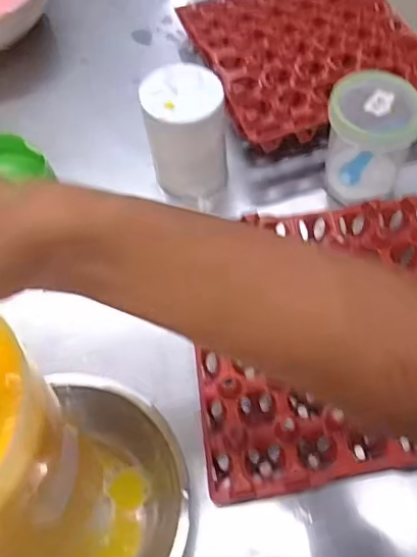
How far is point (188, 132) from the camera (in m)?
0.63
